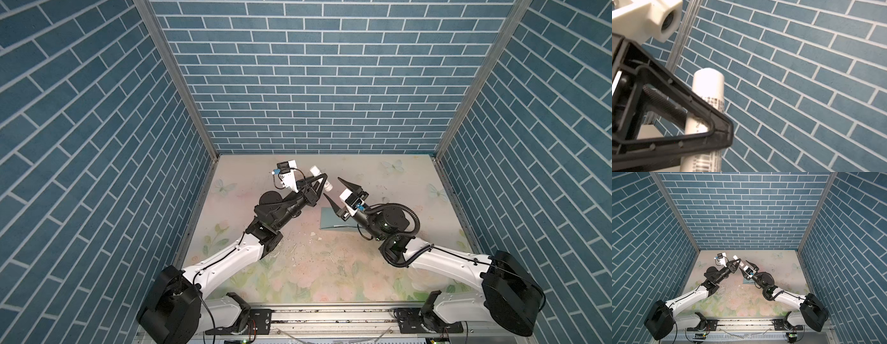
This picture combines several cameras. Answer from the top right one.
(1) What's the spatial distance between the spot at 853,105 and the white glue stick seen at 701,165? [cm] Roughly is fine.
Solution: About 49 centimetres.
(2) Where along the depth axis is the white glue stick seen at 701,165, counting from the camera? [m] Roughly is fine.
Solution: Roughly 0.11 metres.
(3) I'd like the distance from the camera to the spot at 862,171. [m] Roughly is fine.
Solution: Close to 0.50 metres.
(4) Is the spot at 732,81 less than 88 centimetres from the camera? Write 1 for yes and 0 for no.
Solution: 1
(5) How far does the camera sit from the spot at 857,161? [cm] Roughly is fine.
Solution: 51 centimetres from the camera.
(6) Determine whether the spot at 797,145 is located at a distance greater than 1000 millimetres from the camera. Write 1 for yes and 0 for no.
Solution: 0
